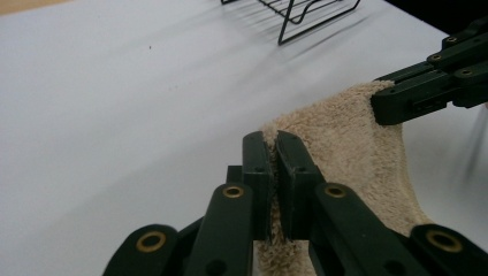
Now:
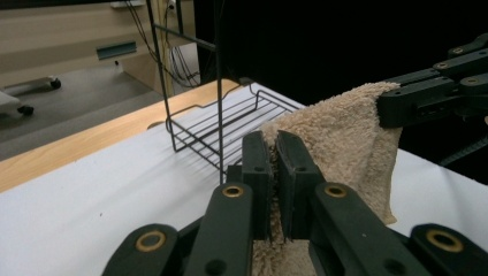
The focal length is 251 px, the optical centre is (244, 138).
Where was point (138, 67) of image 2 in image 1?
out of view
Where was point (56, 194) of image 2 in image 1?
[94, 22]
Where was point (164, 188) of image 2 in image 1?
[215, 34]
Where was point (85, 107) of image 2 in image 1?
out of view
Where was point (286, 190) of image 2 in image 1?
on the gripper
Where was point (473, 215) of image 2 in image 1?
out of view
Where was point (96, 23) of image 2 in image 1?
out of view
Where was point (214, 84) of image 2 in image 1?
out of view
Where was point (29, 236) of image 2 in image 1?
[74, 55]
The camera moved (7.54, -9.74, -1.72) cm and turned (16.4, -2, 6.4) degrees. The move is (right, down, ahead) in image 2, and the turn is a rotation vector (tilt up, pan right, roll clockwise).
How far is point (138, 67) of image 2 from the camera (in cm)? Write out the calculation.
In image 1: out of view, so can't triangulate
Estimated depth ≈ 178.7 cm
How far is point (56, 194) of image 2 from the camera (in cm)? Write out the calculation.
In image 1: (94, 22)
Lens distortion: small
With the camera's turn undone = (94, 22) rotated by (-16.4, 2, -6.4) degrees = (109, 117)
Parallax in y = 117 − 194 = -77 px
Pixels from centre = 117 − 138 = -21 px
Depth = (focal length × move down − pixels from centre × move ahead) ÷ parallax = (251 × (-9.74) − (-21) × (-1.72)) ÷ (-77) = (-2444.74 − 36.12) ÷ (-77) = -2480.86 ÷ (-77) = 32.2 cm
